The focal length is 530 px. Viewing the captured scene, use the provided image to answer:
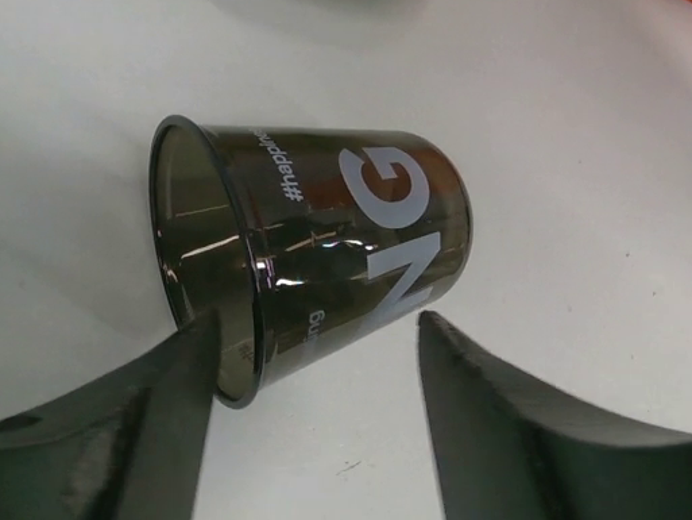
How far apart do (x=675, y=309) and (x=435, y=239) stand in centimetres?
22.3

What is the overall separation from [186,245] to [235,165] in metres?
0.07

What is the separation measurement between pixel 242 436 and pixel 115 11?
6.70 inches

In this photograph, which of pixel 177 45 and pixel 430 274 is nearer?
pixel 430 274

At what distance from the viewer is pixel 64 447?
61 millimetres

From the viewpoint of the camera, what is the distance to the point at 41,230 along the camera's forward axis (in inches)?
7.08

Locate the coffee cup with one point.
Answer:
[332, 247]

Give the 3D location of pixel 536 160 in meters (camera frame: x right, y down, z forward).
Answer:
(0.097, -0.051, 0.275)

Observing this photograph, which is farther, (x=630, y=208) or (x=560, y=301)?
(x=630, y=208)

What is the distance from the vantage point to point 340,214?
0.449 feet

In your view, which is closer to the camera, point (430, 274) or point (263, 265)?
point (263, 265)

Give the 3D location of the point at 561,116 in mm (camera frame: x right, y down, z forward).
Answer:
(114, -76, 284)

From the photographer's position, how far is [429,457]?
23.7 cm

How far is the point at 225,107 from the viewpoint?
21.0 cm

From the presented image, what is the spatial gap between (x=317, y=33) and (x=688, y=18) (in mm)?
251

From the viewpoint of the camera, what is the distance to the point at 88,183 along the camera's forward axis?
0.19 m

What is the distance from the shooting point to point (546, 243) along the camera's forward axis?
0.27m

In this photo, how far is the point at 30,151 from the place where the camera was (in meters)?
0.18
